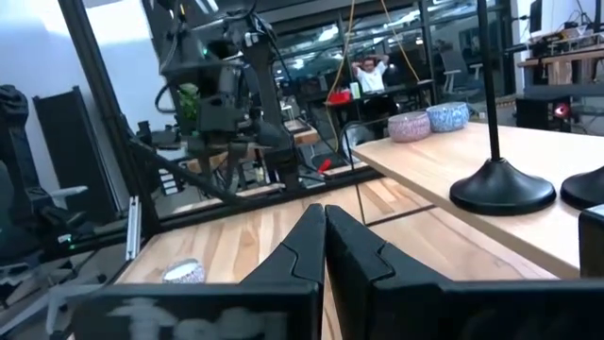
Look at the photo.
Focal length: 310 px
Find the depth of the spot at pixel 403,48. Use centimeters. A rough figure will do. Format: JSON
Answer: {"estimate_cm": 398}
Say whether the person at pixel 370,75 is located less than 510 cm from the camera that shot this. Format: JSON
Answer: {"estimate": true}
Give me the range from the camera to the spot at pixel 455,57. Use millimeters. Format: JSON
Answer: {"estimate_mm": 4210}
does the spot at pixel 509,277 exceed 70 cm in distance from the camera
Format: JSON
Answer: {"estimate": false}
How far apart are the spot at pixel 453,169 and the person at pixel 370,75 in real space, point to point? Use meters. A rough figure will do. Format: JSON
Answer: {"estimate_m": 3.96}
